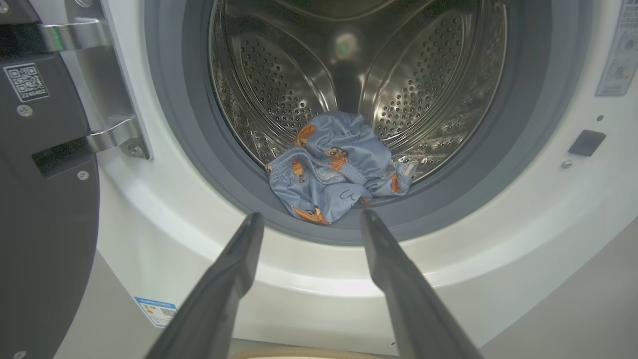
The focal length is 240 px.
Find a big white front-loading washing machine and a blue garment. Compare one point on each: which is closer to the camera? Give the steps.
Big white front-loading washing machine: pixel (475, 81), depth ≈ 46.7 cm
Blue garment: pixel (333, 171), depth ≈ 32.3 cm
Comparison: 32.3 < 46.7
Answer: blue garment
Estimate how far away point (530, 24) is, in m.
0.175
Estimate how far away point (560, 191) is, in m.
0.228
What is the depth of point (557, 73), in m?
0.170
